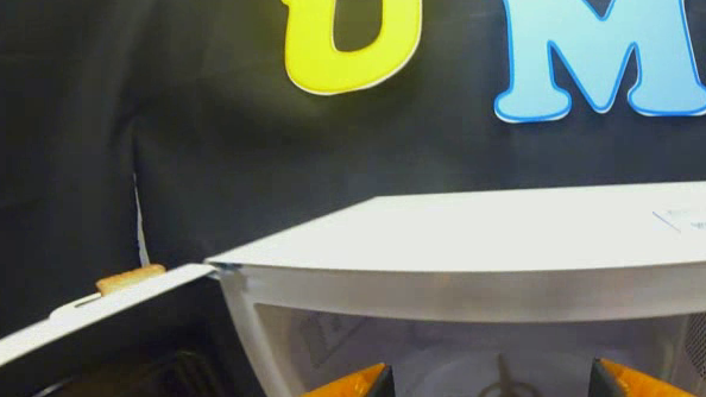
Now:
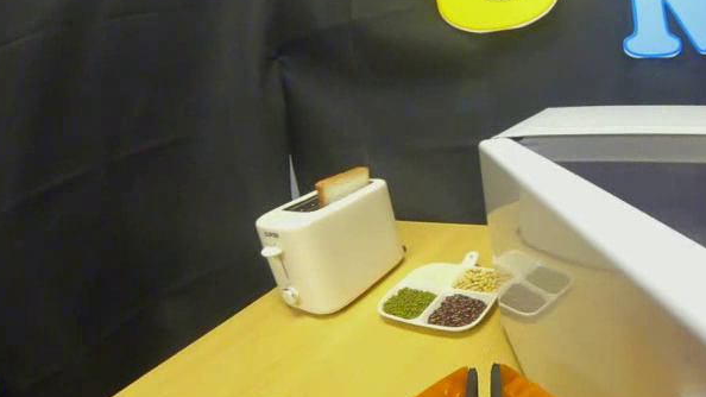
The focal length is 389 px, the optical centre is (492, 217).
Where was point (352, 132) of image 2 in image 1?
[190, 212]
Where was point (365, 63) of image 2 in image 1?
[207, 129]
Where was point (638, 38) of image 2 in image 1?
[515, 96]
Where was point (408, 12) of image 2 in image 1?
[259, 68]
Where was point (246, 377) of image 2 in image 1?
out of view
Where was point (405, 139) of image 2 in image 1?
[240, 223]
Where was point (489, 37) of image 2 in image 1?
[333, 100]
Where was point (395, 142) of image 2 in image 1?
[230, 225]
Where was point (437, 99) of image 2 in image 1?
[273, 175]
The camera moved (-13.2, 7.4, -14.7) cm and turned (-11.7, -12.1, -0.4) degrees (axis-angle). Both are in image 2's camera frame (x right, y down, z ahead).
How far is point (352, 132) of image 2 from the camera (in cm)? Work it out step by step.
Match in image 1: (190, 212)
Lens distortion: too large to triangulate
Estimated depth ≈ 84.8 cm
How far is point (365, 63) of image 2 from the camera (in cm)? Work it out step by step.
Match in image 1: (207, 129)
Lens distortion: too large to triangulate
Estimated depth ≈ 78.1 cm
